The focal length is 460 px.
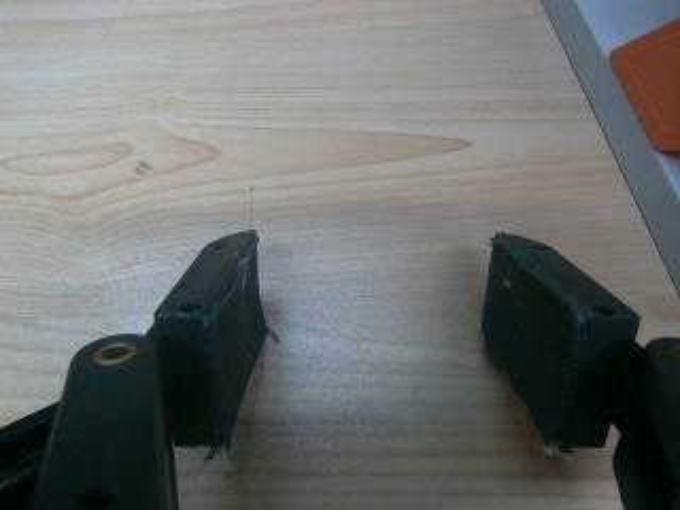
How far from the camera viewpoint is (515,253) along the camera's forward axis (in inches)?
3.33

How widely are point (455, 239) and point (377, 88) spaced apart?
58 millimetres

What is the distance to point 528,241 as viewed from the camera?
91mm

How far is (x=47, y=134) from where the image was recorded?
5.28 inches

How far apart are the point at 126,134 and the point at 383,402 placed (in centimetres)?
10.5

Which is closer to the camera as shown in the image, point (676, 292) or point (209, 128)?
point (676, 292)

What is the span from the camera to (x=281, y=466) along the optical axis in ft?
0.31

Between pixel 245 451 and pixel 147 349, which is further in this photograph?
pixel 245 451

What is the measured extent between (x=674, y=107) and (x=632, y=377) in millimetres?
81

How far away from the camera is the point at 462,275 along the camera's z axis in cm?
11.5

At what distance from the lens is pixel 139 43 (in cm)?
15.4

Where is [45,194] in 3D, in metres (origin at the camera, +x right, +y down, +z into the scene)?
(-0.080, -0.017, 0.124)

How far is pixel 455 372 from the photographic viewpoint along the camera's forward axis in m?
0.10

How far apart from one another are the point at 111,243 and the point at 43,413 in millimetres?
60

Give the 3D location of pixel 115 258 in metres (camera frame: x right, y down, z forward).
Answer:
(-0.056, 0.001, 0.115)

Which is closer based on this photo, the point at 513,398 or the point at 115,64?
the point at 513,398

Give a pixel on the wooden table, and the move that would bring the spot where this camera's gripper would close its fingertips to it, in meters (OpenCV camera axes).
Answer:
(200,128), offset (-0.049, -0.045, 0.023)

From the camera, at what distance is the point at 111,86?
5.68 inches
